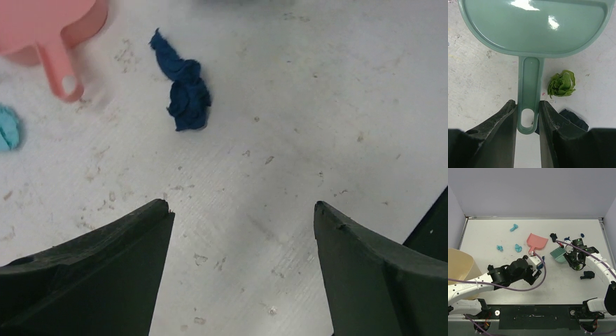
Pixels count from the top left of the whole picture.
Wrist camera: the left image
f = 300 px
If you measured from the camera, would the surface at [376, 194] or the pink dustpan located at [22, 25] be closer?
The surface at [376, 194].
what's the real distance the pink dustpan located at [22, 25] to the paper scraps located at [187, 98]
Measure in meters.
0.210 m.
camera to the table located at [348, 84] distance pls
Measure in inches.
12.1 in.
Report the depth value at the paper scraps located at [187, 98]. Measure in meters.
0.310 m.
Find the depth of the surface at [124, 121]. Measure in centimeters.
33.1 cm.
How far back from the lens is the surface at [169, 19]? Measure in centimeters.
33.9 cm.
